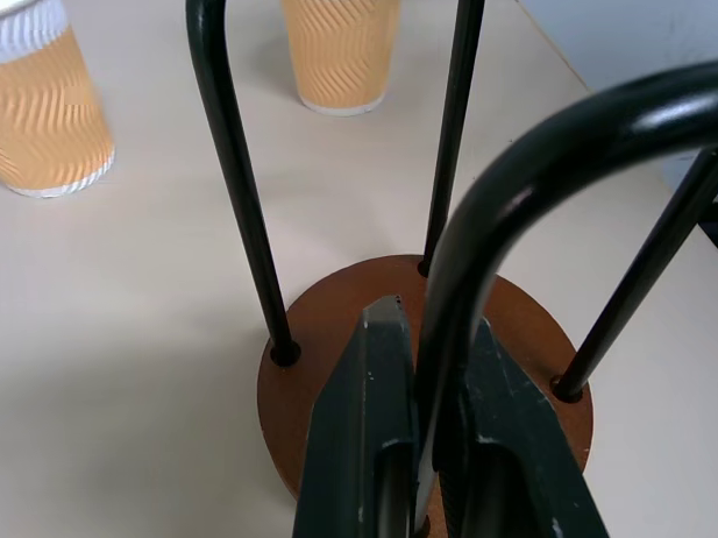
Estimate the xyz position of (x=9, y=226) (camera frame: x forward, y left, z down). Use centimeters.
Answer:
(21.7, 16.6, -2.0)

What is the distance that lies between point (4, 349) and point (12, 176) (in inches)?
3.64

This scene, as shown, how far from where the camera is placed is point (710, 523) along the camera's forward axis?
0.14m

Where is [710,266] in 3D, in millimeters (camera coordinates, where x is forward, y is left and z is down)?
(201, -157, -1)

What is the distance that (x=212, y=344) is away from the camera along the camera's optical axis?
0.572 feet

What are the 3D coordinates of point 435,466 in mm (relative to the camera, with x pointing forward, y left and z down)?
(72, -12, 32)

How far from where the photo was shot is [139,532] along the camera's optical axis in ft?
0.44

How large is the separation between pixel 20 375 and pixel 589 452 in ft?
0.65

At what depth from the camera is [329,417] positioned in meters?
0.06

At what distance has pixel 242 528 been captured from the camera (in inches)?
5.30

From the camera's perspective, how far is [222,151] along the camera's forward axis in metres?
0.10

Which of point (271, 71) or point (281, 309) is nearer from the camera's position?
point (281, 309)

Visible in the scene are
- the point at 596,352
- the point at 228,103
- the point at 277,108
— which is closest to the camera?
the point at 228,103

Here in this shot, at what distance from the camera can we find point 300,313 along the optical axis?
16.6cm

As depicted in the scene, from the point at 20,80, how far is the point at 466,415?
0.720 feet

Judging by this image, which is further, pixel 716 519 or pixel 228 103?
pixel 716 519

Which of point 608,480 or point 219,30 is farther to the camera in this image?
point 608,480

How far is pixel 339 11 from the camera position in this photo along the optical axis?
0.22 m

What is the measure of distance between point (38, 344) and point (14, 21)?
12.4 cm

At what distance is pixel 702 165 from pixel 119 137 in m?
0.27

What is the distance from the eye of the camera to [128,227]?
216mm

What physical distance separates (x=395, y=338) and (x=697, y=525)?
133 millimetres

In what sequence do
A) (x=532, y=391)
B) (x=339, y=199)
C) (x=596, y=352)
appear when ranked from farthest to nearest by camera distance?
(x=339, y=199)
(x=596, y=352)
(x=532, y=391)
